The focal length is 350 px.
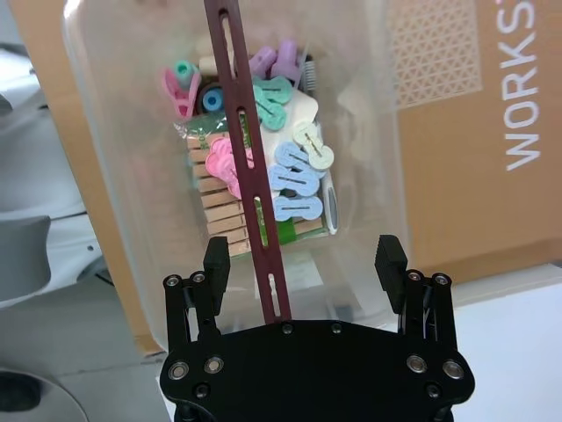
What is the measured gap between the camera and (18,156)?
488mm

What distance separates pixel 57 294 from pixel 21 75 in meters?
0.632

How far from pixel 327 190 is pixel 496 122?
0.206 m

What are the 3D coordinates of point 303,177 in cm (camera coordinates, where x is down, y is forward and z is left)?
(-3.3, 33.4, -2.3)

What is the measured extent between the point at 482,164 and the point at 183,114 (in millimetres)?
335

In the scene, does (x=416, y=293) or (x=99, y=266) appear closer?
(x=416, y=293)

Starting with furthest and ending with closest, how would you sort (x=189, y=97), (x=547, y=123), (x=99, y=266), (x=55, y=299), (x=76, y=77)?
(x=55, y=299), (x=99, y=266), (x=547, y=123), (x=189, y=97), (x=76, y=77)

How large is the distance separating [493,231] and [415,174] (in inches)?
4.82

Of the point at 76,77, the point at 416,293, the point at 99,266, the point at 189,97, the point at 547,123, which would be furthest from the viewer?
the point at 99,266

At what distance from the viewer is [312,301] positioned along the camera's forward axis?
287 mm

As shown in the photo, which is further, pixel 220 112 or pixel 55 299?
pixel 55 299

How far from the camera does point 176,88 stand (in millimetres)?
337

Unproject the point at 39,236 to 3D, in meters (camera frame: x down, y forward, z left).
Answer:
(0.029, 0.395, 0.278)

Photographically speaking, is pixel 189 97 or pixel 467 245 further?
pixel 467 245

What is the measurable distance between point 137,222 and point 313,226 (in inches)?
7.73

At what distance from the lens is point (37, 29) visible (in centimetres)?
34.5

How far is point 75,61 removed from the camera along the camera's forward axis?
8.00 inches

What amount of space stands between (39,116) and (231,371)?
534 mm

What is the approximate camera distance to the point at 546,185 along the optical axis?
0.398m

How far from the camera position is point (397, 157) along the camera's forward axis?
0.747 feet

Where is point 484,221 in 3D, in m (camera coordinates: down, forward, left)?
(0.013, 0.407, -0.244)

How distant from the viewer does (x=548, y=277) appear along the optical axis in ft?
1.324

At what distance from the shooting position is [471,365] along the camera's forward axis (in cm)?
40.5
